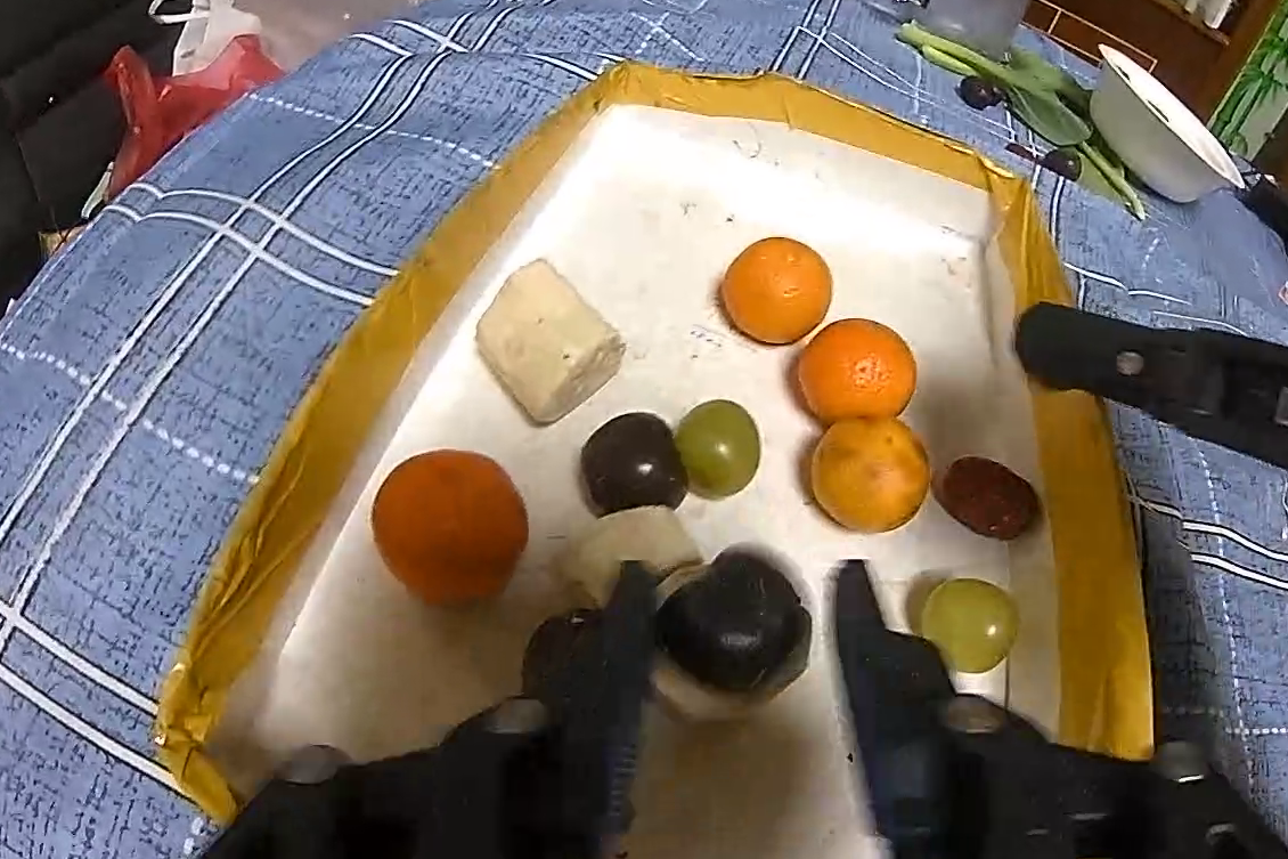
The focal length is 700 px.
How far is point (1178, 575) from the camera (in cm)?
21.6
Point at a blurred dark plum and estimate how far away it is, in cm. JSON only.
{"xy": [738, 623], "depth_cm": 11.1}
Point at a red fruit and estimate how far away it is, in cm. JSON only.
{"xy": [988, 497], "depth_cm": 19.5}
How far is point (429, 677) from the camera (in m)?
0.14
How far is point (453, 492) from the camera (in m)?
0.14
